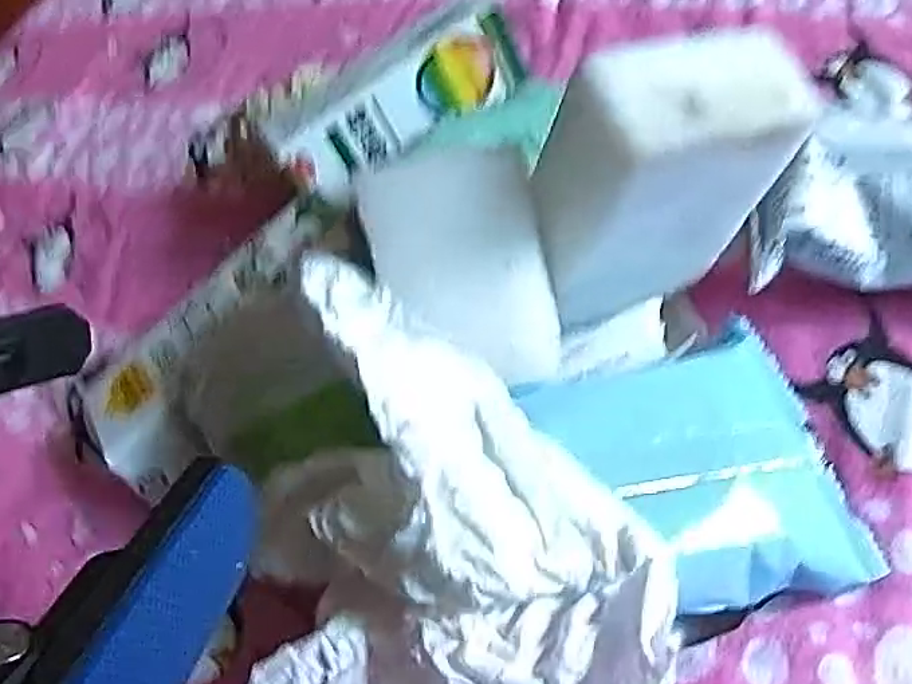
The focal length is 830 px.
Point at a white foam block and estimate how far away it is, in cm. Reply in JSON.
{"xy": [669, 140], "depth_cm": 17.3}
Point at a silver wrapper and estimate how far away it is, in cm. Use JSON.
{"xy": [877, 207], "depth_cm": 24.5}
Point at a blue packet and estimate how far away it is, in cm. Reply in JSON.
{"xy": [706, 443], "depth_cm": 19.1}
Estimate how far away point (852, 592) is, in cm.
19.9
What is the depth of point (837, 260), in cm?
24.4
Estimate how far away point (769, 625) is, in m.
0.196
